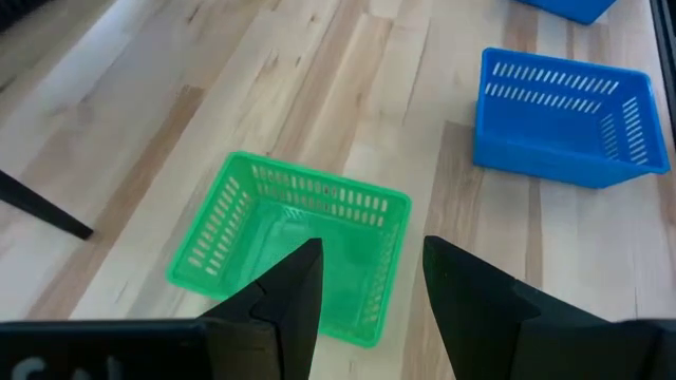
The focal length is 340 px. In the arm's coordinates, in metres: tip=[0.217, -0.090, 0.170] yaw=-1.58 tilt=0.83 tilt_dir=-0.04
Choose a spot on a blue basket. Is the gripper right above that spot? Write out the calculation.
Blue basket: at (568, 130)
Spot straight below the gripper: (346, 324)
Error right in the image ≈ 0.237 m
Error up in the image ≈ 0.193 m
Image right, in the arm's axes = (cos(yaw), sin(yaw)) = (cos(-1.58), sin(-1.58)) = (-0.009, -1.000)
Image up, in the arm's axes = (-sin(yaw), cos(yaw)) = (1.000, -0.009)
Move = error right × image right + error up × image up = 0.237 × (-0.009, -1.000) + 0.193 × (1.000, -0.009) = (0.191, -0.239) m
Target = tip + move = (0.217, -0.090) + (0.191, -0.239) = (0.408, -0.329) m
Distance to move = √(0.191² + (-0.239)²) = 0.306 m
Lined up (within 0.02 m)? 0.306 ≥ 0.02, so no
